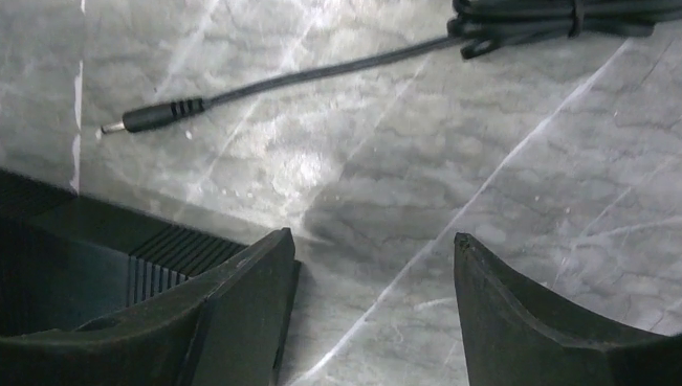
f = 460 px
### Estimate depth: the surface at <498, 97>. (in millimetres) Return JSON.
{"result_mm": 133}

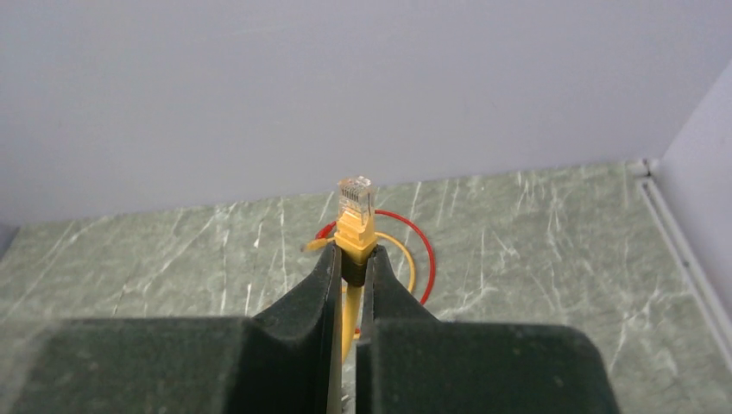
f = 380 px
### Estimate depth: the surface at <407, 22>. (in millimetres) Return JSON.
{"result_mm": 408}

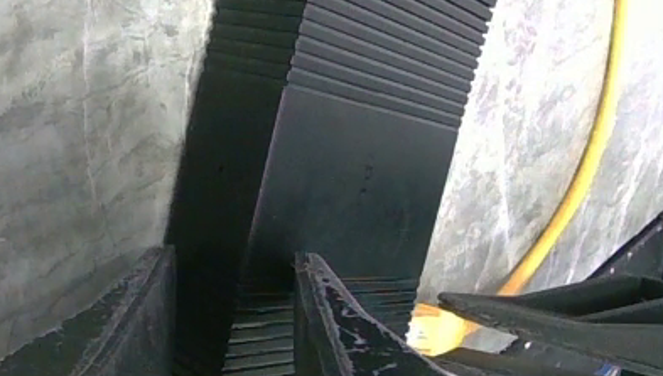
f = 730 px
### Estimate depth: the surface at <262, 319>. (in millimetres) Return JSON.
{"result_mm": 148}

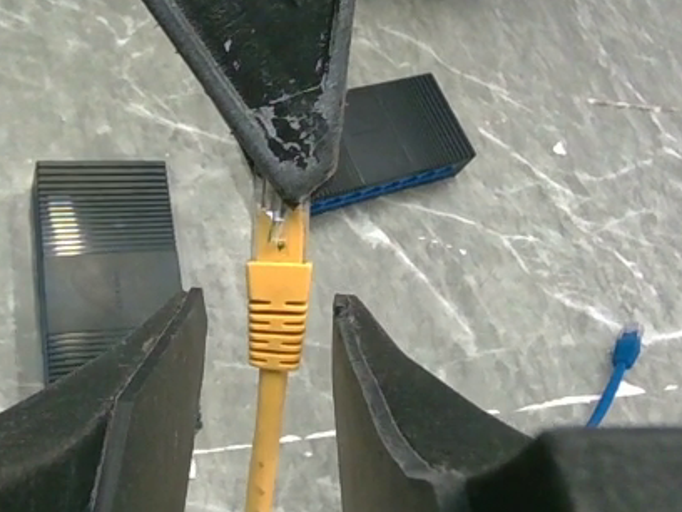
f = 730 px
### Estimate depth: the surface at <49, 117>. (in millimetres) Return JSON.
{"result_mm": 388}

